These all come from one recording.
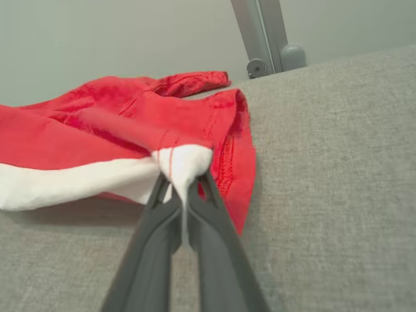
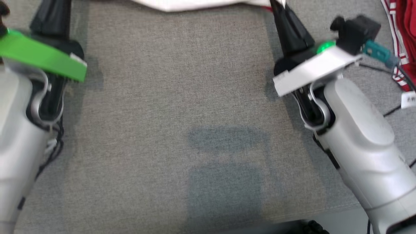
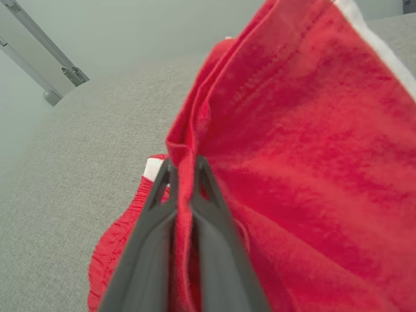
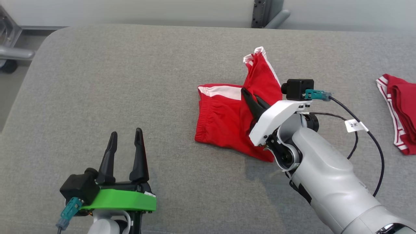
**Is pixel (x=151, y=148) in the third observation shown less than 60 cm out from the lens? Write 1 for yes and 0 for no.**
1

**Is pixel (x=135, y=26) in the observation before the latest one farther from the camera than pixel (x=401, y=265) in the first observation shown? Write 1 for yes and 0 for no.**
1

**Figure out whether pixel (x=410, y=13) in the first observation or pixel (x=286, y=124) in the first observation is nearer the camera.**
pixel (x=286, y=124) in the first observation

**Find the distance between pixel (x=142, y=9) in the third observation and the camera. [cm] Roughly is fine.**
about 65 cm

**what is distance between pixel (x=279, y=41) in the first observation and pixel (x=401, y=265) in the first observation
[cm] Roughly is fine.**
about 42 cm

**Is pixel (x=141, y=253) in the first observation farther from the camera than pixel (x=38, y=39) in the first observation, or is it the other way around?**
pixel (x=38, y=39) in the first observation

